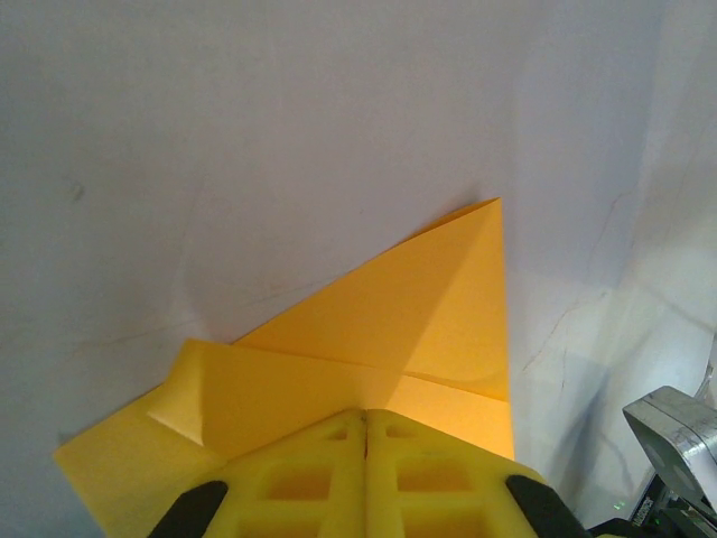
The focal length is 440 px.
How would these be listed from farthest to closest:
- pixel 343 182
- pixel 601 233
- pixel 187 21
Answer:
1. pixel 601 233
2. pixel 343 182
3. pixel 187 21

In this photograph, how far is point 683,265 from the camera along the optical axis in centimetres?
30.2

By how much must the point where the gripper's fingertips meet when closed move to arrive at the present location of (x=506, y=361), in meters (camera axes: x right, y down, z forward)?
(0.043, -0.007, 0.040)

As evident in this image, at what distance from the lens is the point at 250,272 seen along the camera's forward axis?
0.07 metres

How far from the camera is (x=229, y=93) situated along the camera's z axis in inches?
2.38

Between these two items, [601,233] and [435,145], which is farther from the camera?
[601,233]

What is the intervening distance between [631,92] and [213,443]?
185 mm

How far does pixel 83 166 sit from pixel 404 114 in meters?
0.06

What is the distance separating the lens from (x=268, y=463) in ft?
0.23

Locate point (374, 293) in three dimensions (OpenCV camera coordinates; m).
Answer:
(0.003, 0.005, 0.089)

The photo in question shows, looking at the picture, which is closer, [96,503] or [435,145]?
[96,503]

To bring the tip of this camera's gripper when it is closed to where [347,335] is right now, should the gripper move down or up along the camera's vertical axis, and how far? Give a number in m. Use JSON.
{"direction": "up", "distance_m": 0.022}

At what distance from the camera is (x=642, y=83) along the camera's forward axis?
17.3cm

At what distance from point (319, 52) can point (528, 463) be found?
166mm

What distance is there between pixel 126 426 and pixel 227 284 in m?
0.02

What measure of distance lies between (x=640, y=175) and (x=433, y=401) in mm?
155

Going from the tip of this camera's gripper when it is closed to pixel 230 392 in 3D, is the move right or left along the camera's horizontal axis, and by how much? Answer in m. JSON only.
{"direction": "left", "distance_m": 0.022}

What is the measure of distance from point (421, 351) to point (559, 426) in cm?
12.1

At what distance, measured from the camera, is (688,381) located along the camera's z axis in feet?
1.46

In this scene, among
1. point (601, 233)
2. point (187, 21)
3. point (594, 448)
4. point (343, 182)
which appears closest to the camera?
point (187, 21)

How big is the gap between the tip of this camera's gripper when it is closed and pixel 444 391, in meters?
0.03

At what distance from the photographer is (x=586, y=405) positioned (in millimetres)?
210

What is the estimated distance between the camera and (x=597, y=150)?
154 millimetres

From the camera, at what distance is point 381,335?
0.09m

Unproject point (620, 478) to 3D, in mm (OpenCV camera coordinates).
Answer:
(180, 145, 301)

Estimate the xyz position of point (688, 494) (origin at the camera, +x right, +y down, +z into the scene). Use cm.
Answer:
(14.1, 9.7, 18.7)
